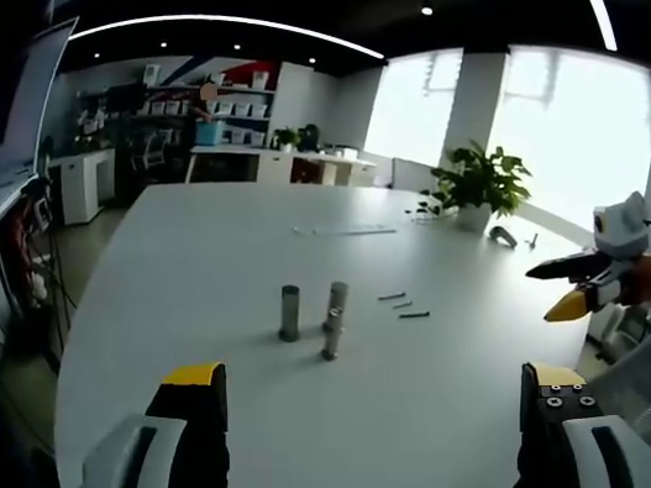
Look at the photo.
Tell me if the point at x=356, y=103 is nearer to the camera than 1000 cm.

Yes.

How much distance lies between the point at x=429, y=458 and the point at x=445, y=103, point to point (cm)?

362.6 cm.

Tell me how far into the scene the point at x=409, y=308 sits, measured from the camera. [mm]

377 mm.

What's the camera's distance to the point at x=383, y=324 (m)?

0.337 m.

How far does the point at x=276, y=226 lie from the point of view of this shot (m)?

0.624 m.

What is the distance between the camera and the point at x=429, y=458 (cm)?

15.5 cm.

